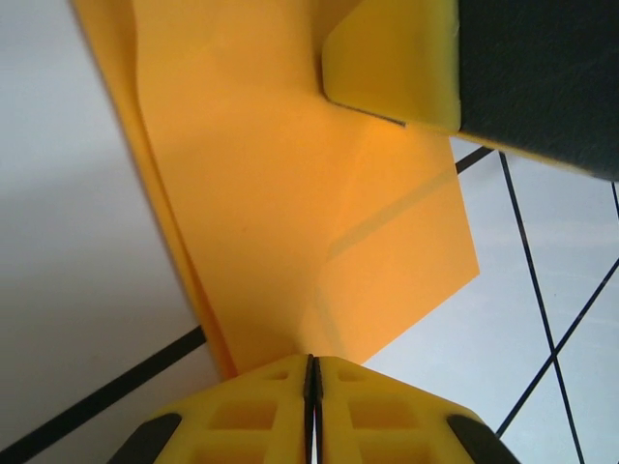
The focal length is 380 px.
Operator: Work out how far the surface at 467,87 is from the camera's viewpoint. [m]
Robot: That's 0.067 meters.
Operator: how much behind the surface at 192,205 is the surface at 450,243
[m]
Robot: 0.048 meters, approximately.
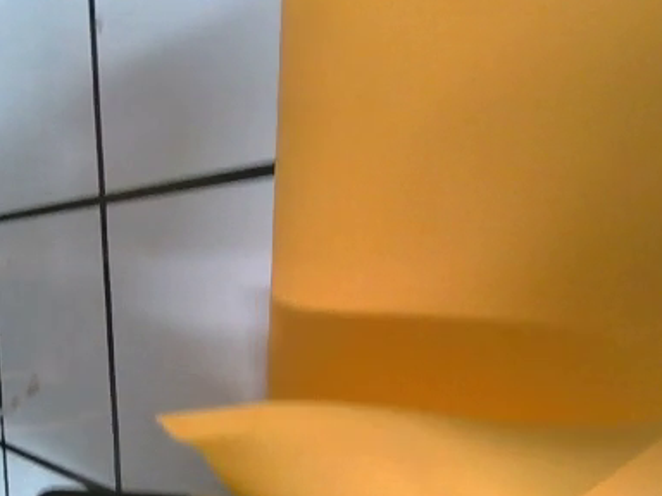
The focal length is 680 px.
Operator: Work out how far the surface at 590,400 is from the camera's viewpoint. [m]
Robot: That's 0.116 meters.
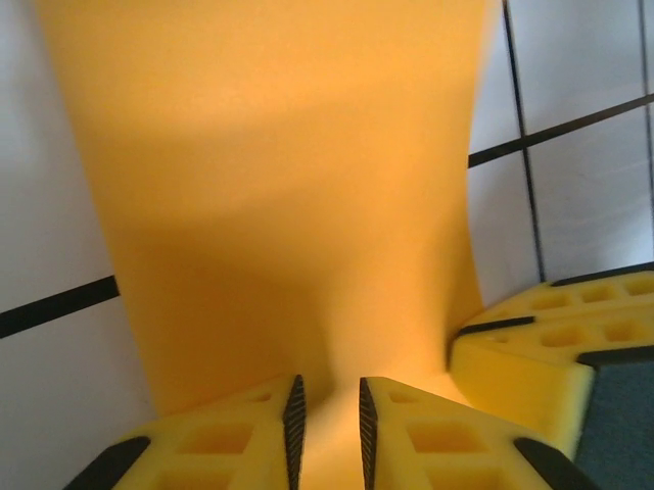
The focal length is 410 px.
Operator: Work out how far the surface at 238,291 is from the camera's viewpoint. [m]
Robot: That's 0.086 meters.
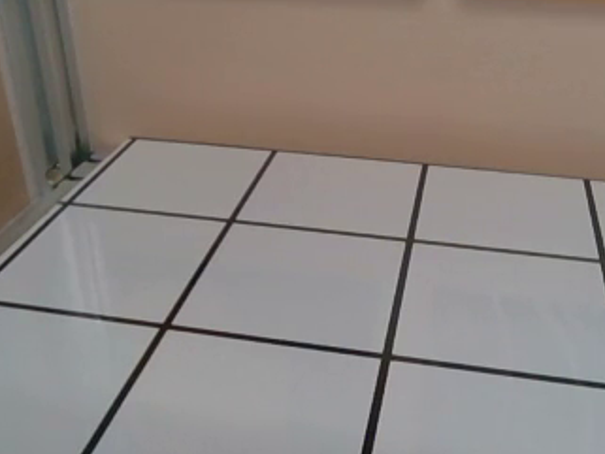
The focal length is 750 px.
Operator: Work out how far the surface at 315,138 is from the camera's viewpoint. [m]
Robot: That's 0.508 meters.
